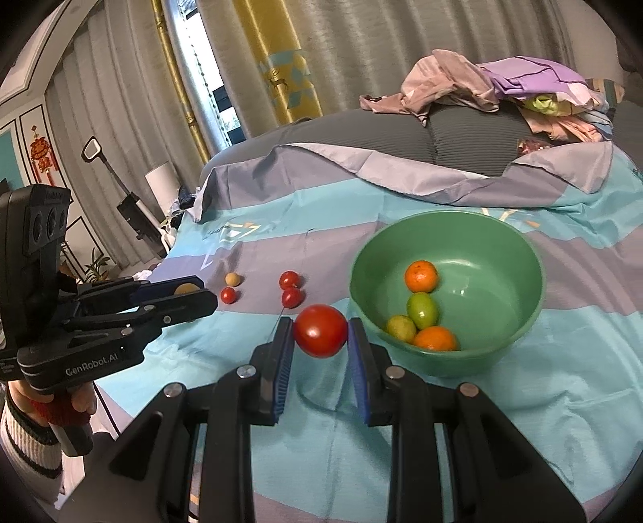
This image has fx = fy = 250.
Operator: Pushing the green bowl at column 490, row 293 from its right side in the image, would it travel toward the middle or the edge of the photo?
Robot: the middle
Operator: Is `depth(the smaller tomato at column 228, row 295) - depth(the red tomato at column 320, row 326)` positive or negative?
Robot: positive
